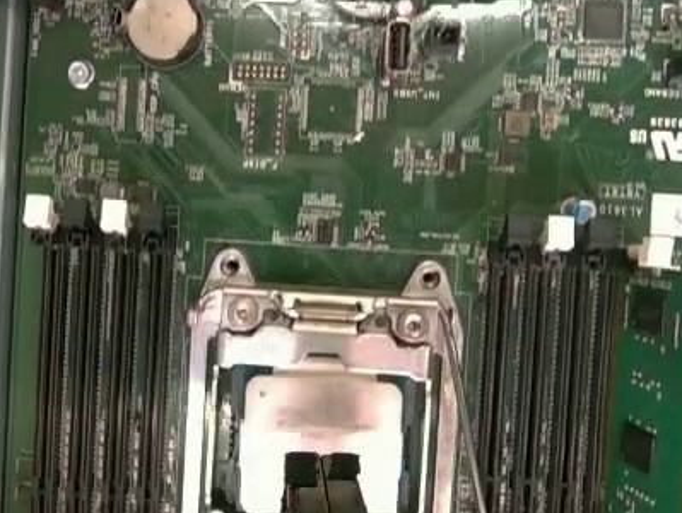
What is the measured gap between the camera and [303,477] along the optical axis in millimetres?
147

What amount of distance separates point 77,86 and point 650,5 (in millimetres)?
162

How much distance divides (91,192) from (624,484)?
0.163 meters

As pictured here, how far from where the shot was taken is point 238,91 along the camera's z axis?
0.188 metres

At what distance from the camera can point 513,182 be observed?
0.192 m

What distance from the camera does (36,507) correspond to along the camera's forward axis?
0.625 ft

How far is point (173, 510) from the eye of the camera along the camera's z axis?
0.192m

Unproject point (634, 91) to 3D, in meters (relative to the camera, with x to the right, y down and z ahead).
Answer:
(0.081, -0.046, 0.192)

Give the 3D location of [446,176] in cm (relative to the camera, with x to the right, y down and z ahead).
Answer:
(2.9, -2.2, 19.1)

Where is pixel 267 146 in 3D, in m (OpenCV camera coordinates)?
(-0.021, -0.031, 0.189)

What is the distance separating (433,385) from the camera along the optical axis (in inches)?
7.51

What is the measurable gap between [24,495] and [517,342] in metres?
0.146

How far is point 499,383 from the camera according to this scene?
19.3 cm

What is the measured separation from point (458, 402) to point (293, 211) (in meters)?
0.070

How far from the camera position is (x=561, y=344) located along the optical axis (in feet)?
0.631

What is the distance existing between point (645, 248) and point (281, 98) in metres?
0.102

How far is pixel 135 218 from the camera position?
0.583 feet
